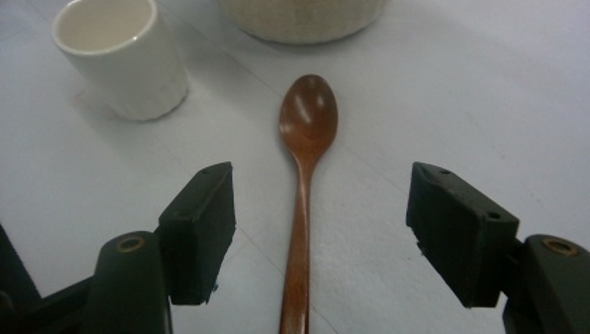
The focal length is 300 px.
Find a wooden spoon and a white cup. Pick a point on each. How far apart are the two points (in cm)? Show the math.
Wooden spoon: pixel (308, 120), depth ≈ 20.8 cm
White cup: pixel (112, 36), depth ≈ 21.5 cm
Gap in the image plane ≈ 15.3 cm
Depth gap = 21.5 - 20.8 = 0.7 cm
Distance = sqrt(gap in the image plane^2 + depth gap^2) = sqrt(15.3^2 + 0.7^2) = 15.3 cm
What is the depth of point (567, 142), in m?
0.218
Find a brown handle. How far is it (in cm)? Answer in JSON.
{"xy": [295, 290], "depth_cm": 17.0}
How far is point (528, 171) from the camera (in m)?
0.207
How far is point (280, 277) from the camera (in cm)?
17.8
